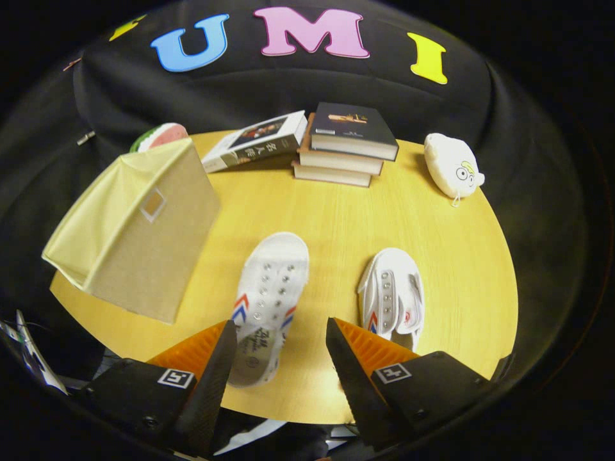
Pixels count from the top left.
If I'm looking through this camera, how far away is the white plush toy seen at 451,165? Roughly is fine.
about 37 cm
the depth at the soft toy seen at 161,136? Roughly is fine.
about 44 cm
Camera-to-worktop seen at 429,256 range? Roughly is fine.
about 32 cm
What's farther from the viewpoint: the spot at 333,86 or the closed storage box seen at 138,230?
the spot at 333,86
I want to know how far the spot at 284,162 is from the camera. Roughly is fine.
about 49 cm
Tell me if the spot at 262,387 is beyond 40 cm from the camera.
no
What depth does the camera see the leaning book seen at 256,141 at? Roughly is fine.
about 39 cm
